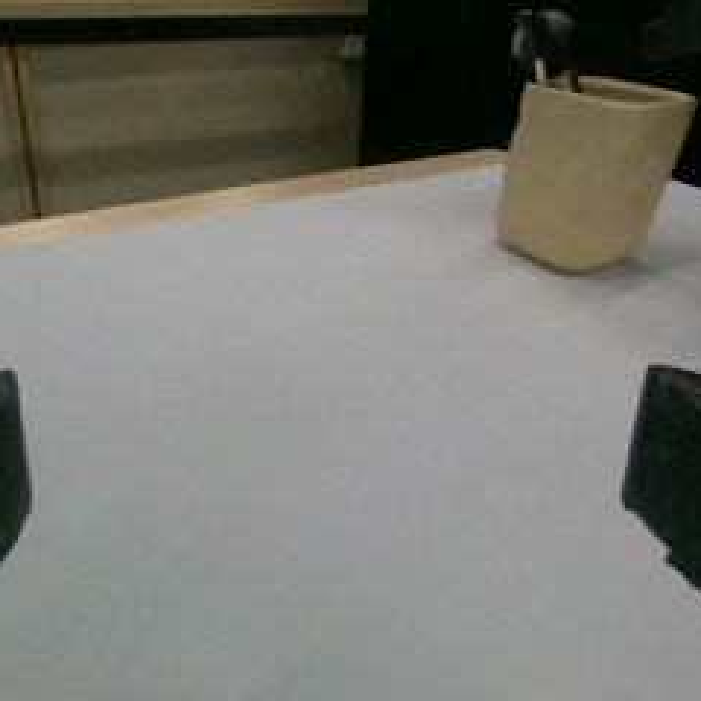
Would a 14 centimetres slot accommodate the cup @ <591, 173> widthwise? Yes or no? yes
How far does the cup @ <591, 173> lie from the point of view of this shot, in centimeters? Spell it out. thirty-eight centimetres
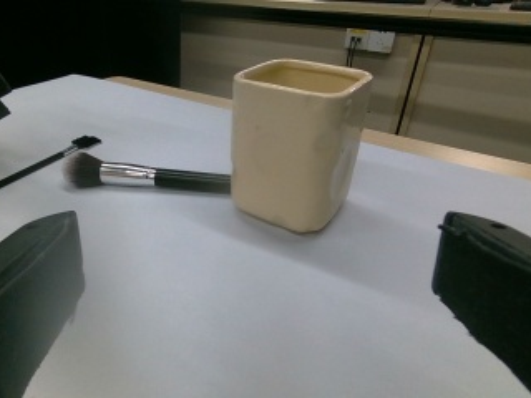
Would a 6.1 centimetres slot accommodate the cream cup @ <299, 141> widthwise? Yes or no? no
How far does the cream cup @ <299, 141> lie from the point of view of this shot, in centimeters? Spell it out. twenty-three centimetres
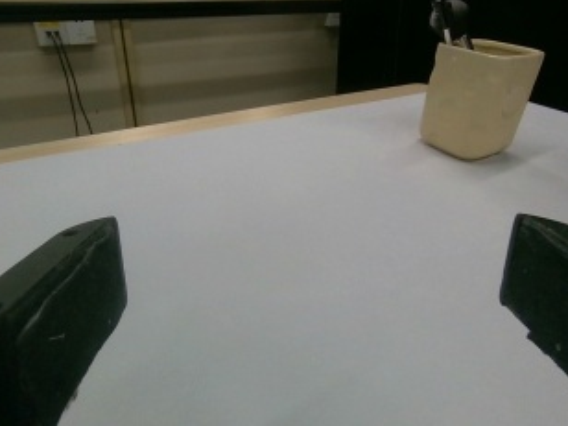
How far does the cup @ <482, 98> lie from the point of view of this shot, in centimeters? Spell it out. thirty-nine centimetres
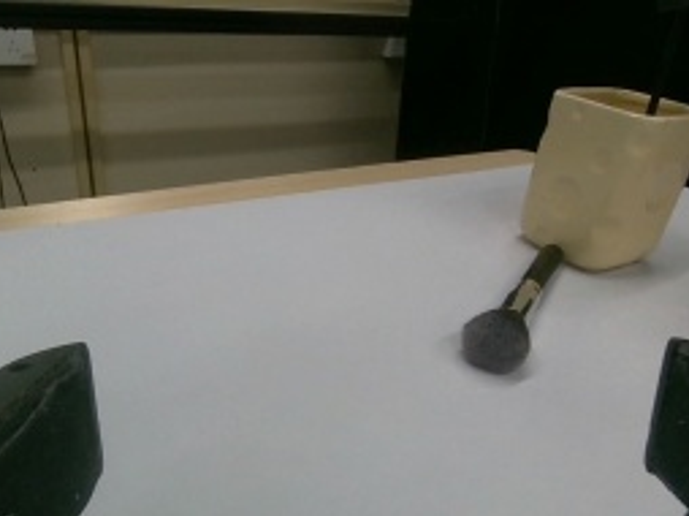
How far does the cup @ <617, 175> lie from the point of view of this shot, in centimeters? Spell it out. thirty-seven centimetres
